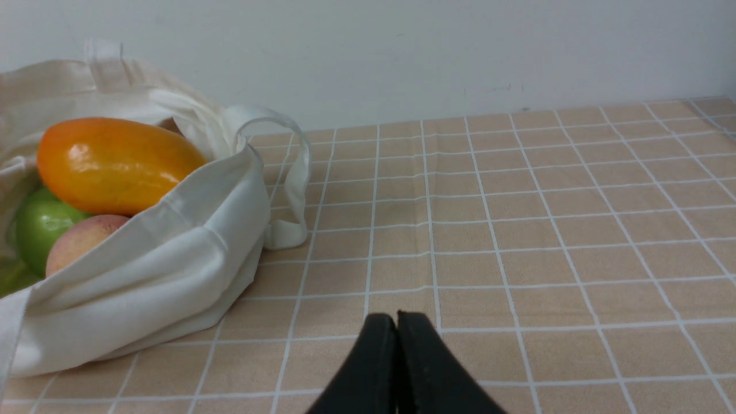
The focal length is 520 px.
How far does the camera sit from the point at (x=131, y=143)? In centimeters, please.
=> about 32.3 cm
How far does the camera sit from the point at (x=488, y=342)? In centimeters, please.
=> about 30.2 cm
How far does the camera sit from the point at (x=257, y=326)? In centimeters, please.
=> about 32.4 cm
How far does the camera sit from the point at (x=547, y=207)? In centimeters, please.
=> about 40.7 cm
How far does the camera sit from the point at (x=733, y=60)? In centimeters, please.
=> about 51.8 cm
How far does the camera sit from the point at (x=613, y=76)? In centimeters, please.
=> about 52.7 cm
